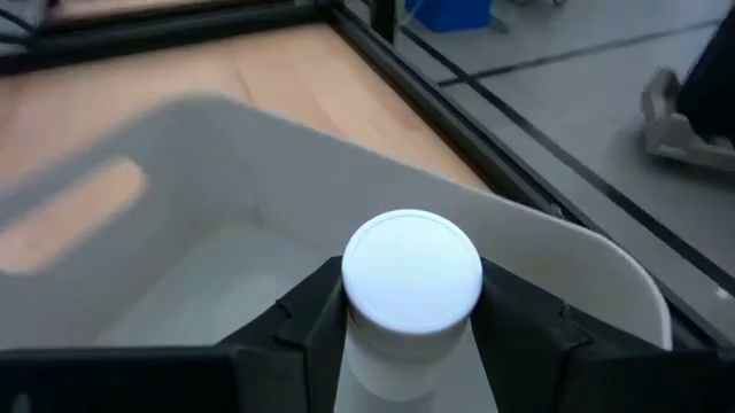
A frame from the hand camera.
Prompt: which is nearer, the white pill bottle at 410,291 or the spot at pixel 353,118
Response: The white pill bottle at 410,291

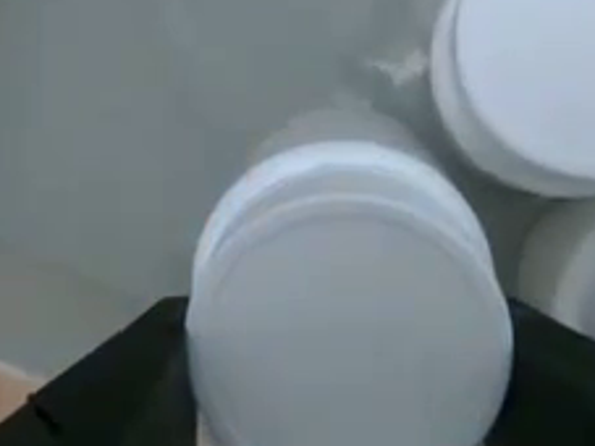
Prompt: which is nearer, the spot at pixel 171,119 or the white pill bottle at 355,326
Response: The white pill bottle at 355,326

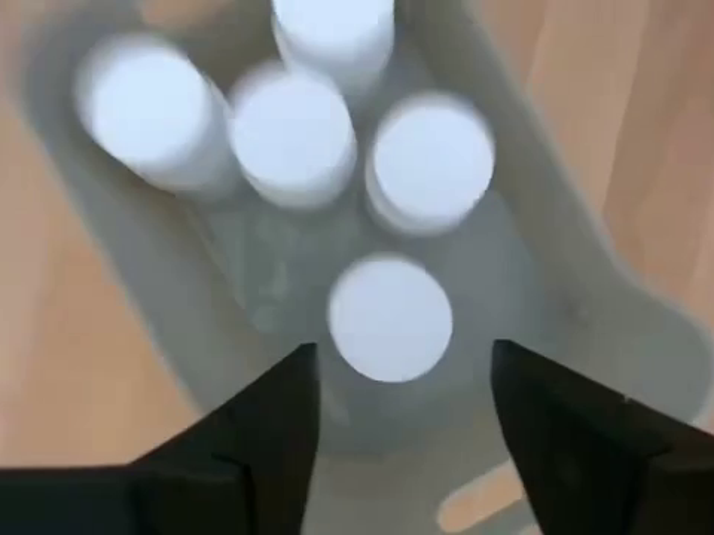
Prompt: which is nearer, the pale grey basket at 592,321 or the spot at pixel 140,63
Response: The spot at pixel 140,63

